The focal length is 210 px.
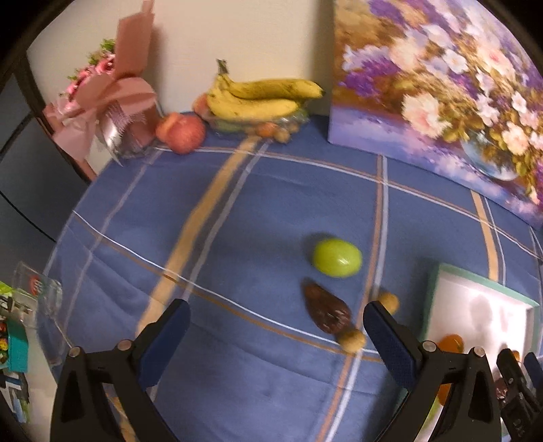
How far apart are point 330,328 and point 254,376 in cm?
9.0

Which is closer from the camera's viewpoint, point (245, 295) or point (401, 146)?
point (245, 295)

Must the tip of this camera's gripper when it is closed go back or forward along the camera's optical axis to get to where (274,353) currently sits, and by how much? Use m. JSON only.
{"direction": "forward", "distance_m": 0.053}

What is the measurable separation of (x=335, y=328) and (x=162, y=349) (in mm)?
146

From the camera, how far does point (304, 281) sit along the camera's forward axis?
0.707 ft

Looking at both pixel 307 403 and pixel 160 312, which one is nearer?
pixel 307 403

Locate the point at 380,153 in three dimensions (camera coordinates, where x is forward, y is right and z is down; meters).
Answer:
(0.295, 0.176, -0.142)

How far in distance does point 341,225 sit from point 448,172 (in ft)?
0.799

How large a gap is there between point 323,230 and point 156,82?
1.836ft

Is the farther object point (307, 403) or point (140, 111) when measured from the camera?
point (140, 111)

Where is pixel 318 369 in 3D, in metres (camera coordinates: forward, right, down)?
(0.171, 0.042, 0.126)

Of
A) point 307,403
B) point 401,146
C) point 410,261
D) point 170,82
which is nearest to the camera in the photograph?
point 307,403

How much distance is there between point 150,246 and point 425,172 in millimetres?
449

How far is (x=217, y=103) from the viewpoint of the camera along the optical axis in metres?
0.301

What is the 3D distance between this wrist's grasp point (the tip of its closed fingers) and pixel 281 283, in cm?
8.8

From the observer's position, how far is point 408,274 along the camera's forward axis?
0.202 m

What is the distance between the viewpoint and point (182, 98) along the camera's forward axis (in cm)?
40.7

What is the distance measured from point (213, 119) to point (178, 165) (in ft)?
0.343

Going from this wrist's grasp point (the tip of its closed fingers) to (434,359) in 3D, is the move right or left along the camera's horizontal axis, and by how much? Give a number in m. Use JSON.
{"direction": "right", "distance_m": 0.060}

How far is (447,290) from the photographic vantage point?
0.599 ft

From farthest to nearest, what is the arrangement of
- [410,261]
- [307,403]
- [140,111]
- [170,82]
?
[170,82], [140,111], [410,261], [307,403]

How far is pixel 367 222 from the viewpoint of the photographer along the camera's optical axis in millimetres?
239

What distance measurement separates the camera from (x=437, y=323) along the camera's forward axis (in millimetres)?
168

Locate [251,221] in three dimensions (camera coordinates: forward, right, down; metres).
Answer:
(0.256, -0.029, -0.021)

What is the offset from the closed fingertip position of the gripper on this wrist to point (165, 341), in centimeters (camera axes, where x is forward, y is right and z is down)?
(-5.8, -4.7, 0.9)

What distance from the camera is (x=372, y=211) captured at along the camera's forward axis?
0.245m

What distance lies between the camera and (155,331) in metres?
0.070
